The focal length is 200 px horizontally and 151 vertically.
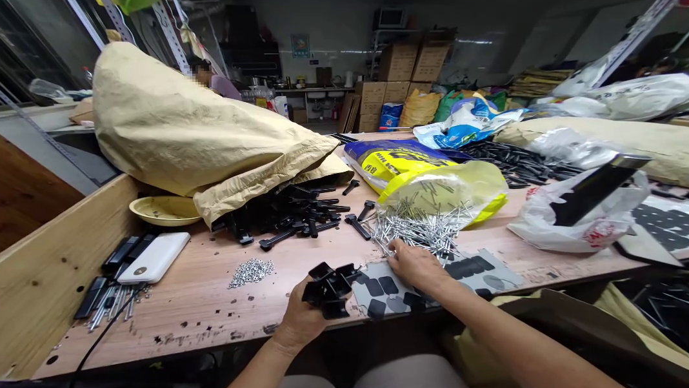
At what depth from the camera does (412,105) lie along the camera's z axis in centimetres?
215.5

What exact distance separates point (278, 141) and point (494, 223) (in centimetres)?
63.4

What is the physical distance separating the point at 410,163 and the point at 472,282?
1.218 ft

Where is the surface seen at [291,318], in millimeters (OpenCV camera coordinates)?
(-70, 213, 261)

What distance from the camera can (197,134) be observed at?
406 millimetres

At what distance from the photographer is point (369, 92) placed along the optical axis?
2.333 m

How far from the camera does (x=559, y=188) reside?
1.819 ft

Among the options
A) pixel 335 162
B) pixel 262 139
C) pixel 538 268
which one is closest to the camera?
pixel 262 139

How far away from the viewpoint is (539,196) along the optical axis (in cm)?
55.7

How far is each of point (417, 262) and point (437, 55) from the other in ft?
8.862

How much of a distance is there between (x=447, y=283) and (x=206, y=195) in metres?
0.511

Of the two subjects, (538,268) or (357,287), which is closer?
(357,287)

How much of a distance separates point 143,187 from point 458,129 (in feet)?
4.602

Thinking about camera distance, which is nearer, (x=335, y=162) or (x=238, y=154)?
(x=238, y=154)

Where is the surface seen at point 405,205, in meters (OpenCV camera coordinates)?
(0.178, 0.045, 0.637)

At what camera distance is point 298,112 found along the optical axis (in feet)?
11.346

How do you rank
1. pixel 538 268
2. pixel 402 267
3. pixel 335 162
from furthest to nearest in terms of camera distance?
pixel 335 162
pixel 538 268
pixel 402 267

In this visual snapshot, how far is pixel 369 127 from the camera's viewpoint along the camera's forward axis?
280.4 centimetres

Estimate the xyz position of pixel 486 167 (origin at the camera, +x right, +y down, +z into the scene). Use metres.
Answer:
(0.364, -0.092, 0.574)

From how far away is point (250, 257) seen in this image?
0.438 metres

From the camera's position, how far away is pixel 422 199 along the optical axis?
2.223 feet

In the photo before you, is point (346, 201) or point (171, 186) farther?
point (346, 201)

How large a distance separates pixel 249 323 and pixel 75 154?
2.119 m
